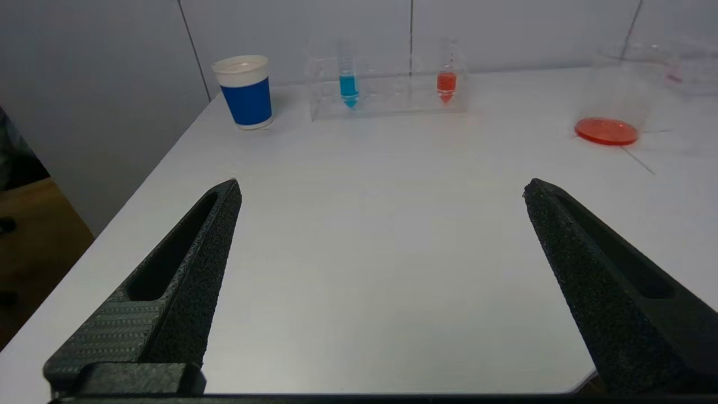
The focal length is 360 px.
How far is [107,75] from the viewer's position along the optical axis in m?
0.710

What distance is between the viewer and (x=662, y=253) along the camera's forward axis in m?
0.306

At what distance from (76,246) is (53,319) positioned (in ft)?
4.720

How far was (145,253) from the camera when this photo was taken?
350mm

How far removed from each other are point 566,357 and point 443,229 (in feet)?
0.471

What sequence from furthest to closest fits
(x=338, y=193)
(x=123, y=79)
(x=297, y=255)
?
(x=123, y=79) → (x=338, y=193) → (x=297, y=255)

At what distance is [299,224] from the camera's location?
36.8 centimetres

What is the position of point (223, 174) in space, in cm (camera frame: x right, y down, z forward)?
(-16.7, -3.2, 45.8)

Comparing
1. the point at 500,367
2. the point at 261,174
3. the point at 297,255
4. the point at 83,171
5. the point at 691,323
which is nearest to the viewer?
the point at 691,323

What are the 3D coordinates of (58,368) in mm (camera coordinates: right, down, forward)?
(-51, 29, 61)

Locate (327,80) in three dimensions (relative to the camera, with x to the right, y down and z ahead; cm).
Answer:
(-4.2, -17.8, 54.4)

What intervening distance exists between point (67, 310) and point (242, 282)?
147 mm

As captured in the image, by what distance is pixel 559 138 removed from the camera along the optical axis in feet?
1.540

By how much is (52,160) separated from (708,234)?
3.762ft

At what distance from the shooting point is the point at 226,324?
0.920 ft

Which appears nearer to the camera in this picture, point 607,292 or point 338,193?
point 607,292

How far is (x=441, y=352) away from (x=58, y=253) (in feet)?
5.574

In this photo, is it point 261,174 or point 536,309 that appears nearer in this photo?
point 536,309

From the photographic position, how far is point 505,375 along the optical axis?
0.768 feet

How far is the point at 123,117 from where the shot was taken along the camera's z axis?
0.766m

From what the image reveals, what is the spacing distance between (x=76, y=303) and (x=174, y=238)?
0.303 m

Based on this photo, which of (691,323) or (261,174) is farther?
(261,174)

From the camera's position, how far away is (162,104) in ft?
2.457
